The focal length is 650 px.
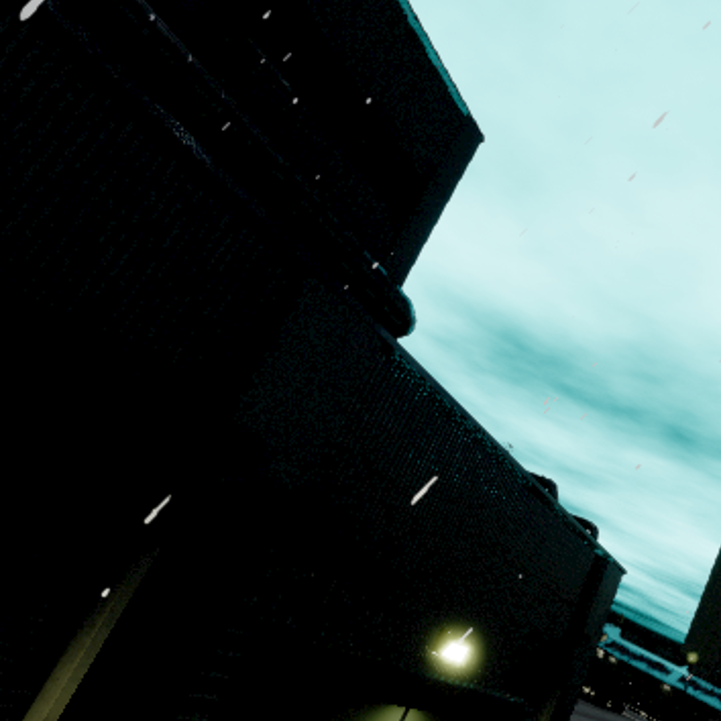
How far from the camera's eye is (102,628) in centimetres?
427

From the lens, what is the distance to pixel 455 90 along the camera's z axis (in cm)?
1739

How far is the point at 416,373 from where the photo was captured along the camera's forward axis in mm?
5883

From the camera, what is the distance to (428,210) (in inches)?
695

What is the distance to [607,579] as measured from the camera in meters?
10.5
